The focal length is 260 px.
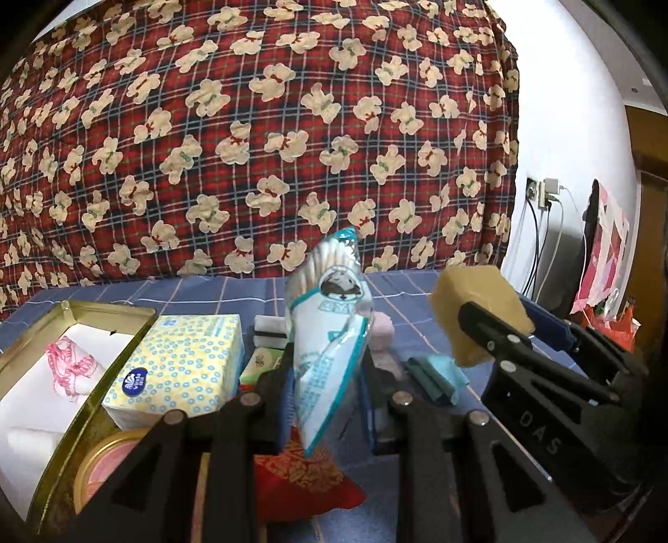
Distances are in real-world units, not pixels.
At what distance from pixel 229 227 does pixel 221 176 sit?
93mm

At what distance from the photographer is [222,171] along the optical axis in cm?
36.9

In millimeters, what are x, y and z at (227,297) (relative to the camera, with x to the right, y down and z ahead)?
(-157, 19, 383)

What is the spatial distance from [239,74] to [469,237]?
0.614 meters

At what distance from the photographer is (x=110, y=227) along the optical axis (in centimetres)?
33.8

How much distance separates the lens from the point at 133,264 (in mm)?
388

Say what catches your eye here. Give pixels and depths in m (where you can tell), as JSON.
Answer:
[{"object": "pink puff", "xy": [383, 330], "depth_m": 0.257}, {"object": "red pouch", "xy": [304, 480], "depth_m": 0.103}, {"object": "sponge", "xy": [480, 287], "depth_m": 0.147}, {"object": "gold tin", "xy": [104, 311]}, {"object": "yellow tissue pack", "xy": [179, 368], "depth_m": 0.157}, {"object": "round tin", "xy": [108, 464]}]

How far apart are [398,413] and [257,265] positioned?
43.9cm

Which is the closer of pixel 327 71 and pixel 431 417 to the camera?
pixel 431 417

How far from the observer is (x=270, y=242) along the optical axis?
460mm

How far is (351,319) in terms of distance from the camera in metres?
0.106

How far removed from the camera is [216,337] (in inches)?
7.78

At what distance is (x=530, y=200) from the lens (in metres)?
0.580

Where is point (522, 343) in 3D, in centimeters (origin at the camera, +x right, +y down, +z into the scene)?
(8.8, 2.6, 8.8)

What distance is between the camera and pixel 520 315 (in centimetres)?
13.5

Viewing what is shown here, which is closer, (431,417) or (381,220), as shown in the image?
(431,417)

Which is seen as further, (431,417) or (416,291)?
(416,291)

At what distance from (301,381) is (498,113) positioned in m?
0.722
